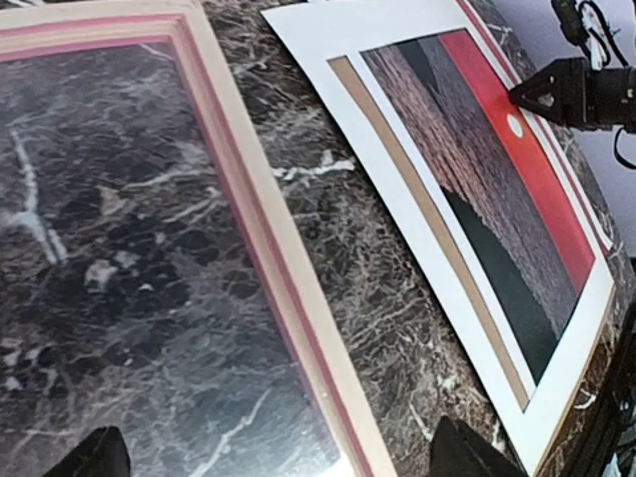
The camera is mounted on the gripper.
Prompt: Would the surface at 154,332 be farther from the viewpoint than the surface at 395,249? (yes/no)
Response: No

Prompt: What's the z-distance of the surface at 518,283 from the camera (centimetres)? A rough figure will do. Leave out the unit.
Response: 36

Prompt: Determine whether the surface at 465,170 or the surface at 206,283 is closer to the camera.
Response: surface at 206,283

